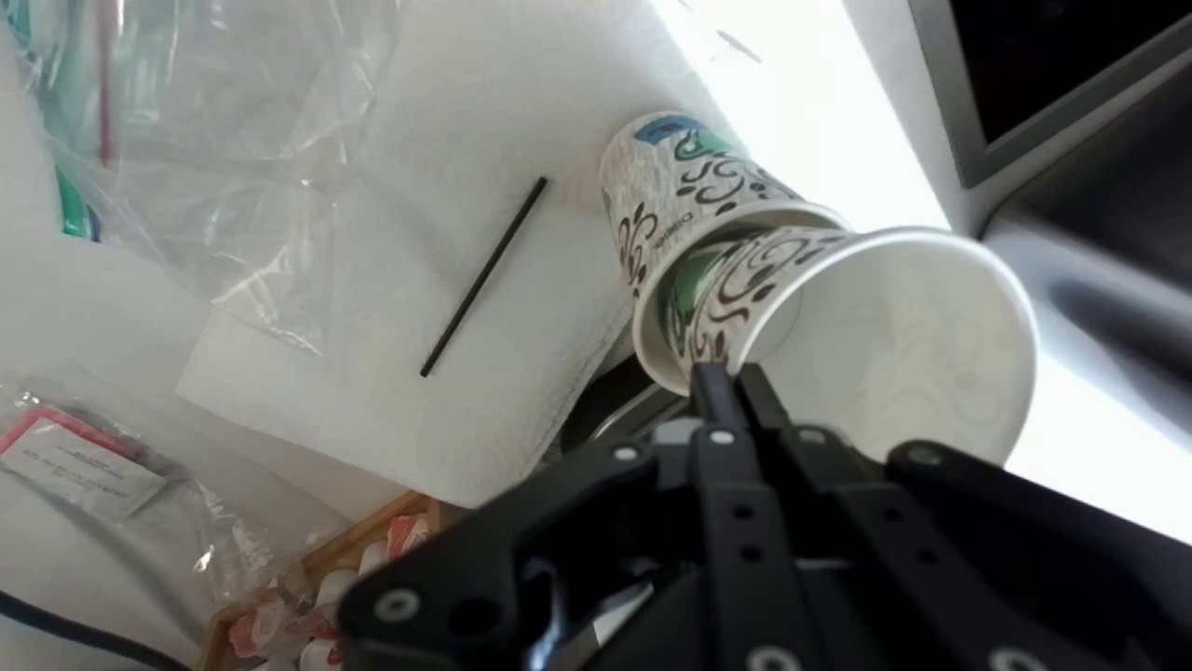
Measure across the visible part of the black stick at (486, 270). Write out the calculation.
Physical span ≈ 12.2 cm
Opposite edges: (421, 376), (544, 177)
Span in the image = √((544 − 421)² + (376 − 177)²) = 234 px
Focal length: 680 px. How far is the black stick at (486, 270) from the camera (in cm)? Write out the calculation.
Depth = focal length × physical span / span in the image = 680 × 12.2 / 234 = 35.5 cm
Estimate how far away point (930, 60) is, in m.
0.337
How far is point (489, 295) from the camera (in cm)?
34.9
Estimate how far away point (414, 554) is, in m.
0.095
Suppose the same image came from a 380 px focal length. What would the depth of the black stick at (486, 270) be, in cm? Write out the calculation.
Depth = focal length × physical span / span in the image = 380 × 12.2 / 234 = 19.8 cm
